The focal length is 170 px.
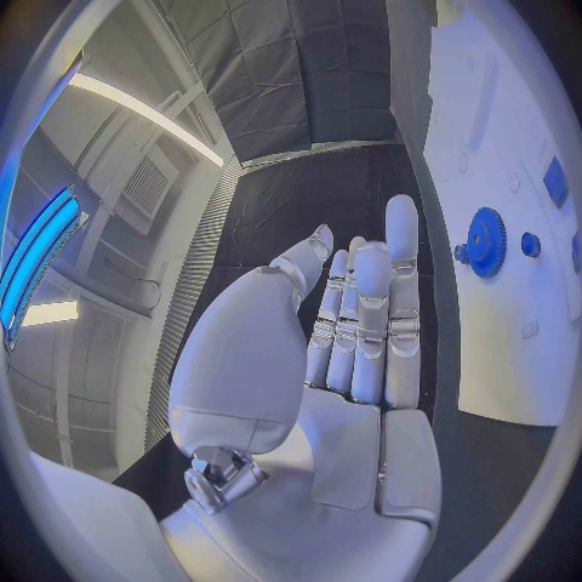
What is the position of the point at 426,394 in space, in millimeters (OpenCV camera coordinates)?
(525, 324, 480)

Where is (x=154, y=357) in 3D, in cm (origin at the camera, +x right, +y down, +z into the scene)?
(-121.8, 45.3, 109.6)

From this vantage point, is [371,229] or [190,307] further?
[190,307]

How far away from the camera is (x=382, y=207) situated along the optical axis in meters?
0.763

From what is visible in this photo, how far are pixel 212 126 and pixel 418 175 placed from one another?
3041 mm

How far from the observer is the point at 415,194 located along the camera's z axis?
71.2 cm

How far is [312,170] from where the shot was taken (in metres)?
1.055

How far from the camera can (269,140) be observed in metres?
1.088

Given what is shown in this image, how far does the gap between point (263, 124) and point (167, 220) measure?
1535mm

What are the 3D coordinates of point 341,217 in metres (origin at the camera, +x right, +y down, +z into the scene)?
(0.260, -0.328, 0.845)

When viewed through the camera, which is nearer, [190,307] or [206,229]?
[190,307]

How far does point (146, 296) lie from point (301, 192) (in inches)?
69.71

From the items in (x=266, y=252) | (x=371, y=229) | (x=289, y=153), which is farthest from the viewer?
(x=289, y=153)

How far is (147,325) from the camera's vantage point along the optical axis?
4.074ft

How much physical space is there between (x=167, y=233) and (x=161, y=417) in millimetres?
1570

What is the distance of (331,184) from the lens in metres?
0.942

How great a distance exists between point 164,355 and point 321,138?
1.865 m

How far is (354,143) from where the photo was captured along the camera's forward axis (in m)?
1.000

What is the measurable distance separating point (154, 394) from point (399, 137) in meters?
2.519

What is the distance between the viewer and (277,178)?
3.855 ft

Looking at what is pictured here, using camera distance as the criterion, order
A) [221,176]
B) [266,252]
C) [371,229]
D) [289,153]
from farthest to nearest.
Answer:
[221,176], [289,153], [266,252], [371,229]

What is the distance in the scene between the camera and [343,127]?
3.042 ft

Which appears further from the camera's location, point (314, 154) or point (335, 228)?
point (314, 154)
